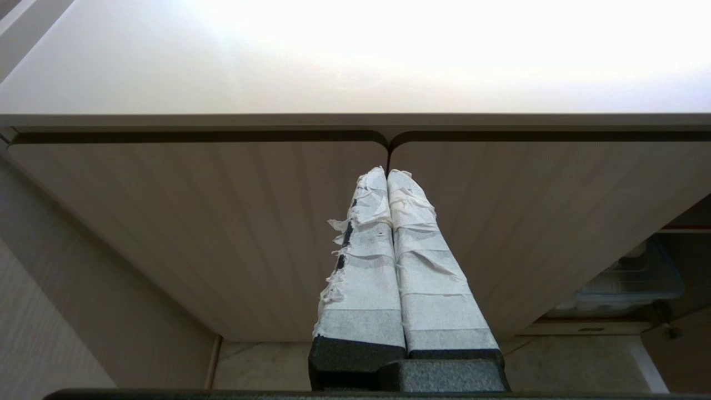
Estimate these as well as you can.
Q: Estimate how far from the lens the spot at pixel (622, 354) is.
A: Roughly 1083 millimeters.
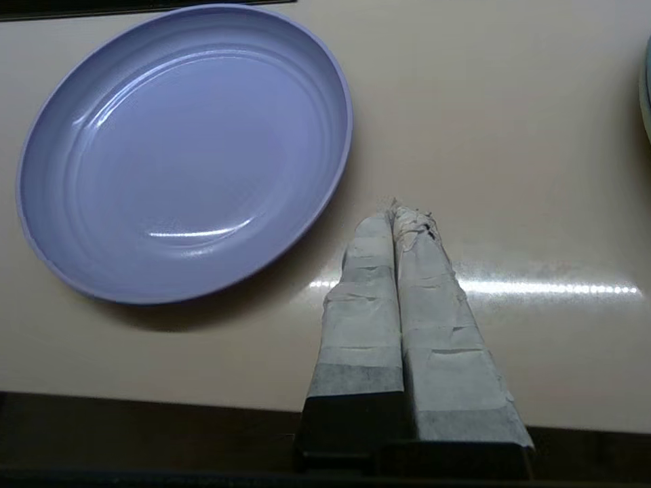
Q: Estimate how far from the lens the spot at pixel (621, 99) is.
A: Roughly 245 millimeters.
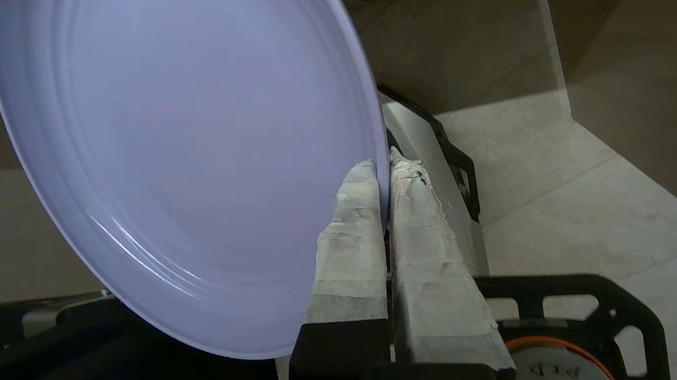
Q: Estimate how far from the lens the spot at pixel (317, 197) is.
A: Roughly 164 millimeters.
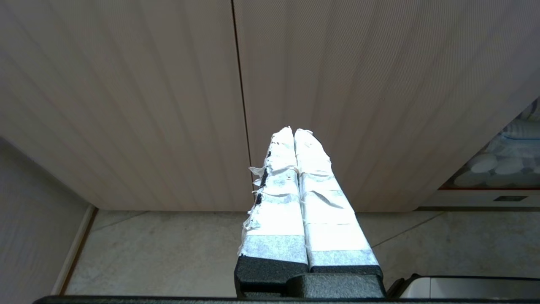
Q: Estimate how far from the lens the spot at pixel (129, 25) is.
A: Roughly 297 millimeters.
